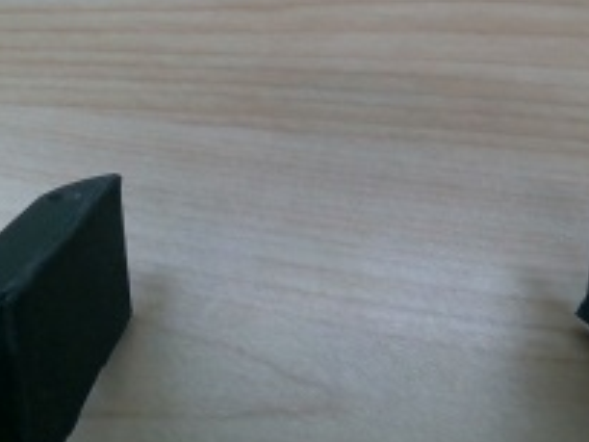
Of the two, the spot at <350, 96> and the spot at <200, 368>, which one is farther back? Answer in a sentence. I'd go with the spot at <350, 96>.
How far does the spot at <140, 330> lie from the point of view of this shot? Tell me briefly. Close to 10.8 centimeters.
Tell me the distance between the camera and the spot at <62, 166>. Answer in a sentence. That's 12.2 centimeters.
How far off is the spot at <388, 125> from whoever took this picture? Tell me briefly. Maybe 12.6 centimeters.
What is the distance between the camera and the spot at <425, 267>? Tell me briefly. Around 11.3 centimeters.
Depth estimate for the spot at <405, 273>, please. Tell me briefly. Depth: 11.2 centimeters.
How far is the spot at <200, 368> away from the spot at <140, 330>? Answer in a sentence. My estimate is 1.2 centimeters.
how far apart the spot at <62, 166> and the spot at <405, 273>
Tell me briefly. roughly 6.8 centimeters
